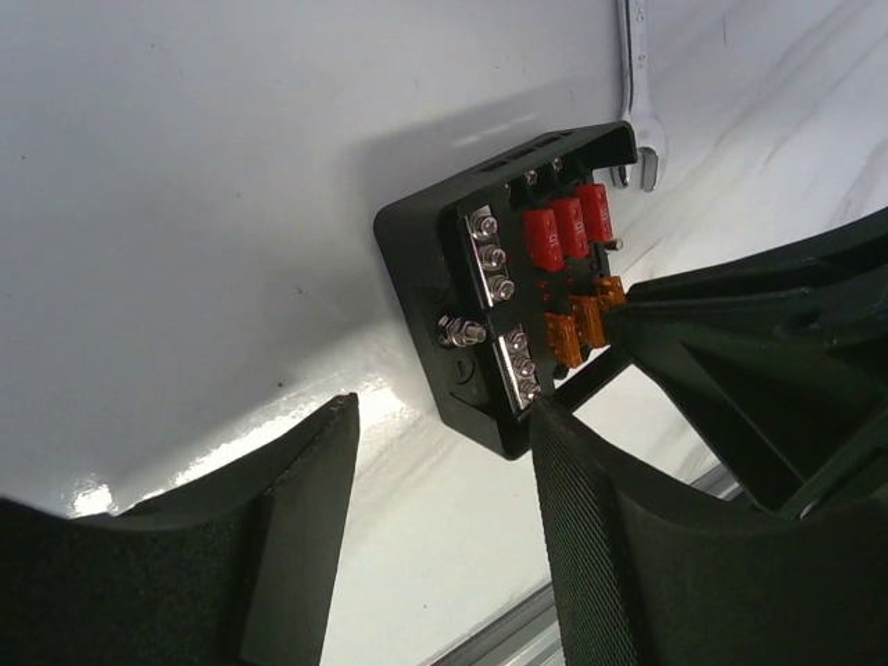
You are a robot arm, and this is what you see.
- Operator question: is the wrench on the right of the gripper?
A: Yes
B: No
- A: Yes
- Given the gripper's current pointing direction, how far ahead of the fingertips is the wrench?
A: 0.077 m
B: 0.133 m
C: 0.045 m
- B: 0.133 m
